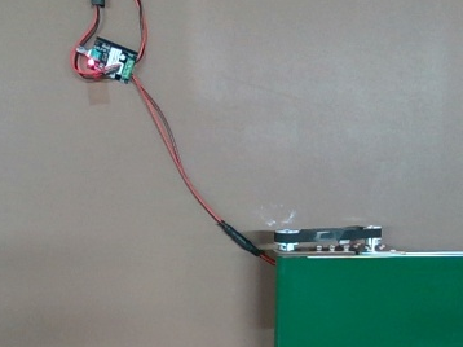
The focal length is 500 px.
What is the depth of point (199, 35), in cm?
54.9
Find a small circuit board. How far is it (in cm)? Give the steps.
Location: (109, 57)
Endpoints: (87, 51), (132, 68)
Size in the image = sqrt((132 - 87)^2 + (68 - 51)^2) = 48 px
Physical size: about 5.2 cm
Distance = focal length * physical size / size in the image = 500 * 5.2 / 48 = 54.2 cm
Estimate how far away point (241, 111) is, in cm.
56.1
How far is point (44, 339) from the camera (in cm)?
60.0
